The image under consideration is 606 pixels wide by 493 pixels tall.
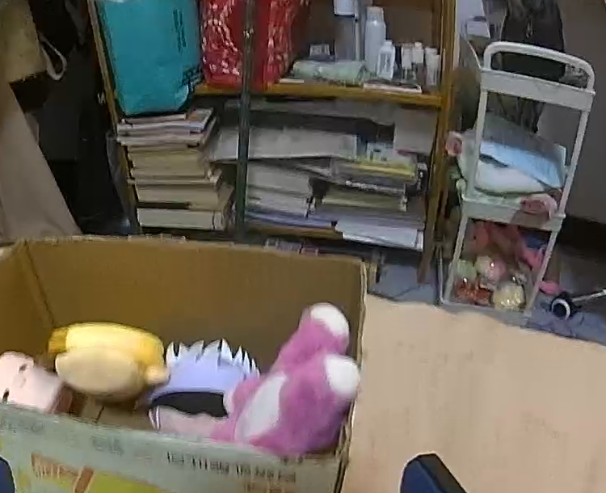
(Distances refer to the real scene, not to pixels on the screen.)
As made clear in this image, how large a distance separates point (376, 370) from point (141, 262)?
0.629 ft

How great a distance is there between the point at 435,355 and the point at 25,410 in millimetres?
306

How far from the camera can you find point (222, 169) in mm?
1066

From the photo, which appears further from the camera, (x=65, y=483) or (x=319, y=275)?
(x=319, y=275)

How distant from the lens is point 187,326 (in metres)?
0.340

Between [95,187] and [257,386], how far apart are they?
3.408 feet

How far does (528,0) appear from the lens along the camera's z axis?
0.662 meters

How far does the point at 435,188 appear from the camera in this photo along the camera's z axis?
1013 millimetres

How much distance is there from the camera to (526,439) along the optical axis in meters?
0.319

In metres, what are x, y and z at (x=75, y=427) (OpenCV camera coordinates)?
(-0.098, 0.078, 0.189)

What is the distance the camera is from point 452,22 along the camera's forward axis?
0.796m

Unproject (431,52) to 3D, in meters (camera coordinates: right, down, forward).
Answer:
(0.270, -0.393, 0.934)

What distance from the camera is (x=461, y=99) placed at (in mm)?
938

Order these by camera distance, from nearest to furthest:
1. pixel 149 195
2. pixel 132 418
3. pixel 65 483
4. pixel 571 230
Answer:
pixel 65 483 < pixel 132 418 < pixel 149 195 < pixel 571 230

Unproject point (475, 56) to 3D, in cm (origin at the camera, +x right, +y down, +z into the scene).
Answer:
(30.2, -32.7, 77.4)

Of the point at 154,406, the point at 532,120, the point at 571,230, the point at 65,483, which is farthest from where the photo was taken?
the point at 571,230

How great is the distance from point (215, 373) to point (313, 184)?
82.4cm

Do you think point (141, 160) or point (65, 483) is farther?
point (141, 160)

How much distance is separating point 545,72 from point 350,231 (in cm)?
54.4

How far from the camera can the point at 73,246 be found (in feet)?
1.042

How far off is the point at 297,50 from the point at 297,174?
263 millimetres

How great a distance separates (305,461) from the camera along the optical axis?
0.595 feet

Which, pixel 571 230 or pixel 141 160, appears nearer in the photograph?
pixel 141 160
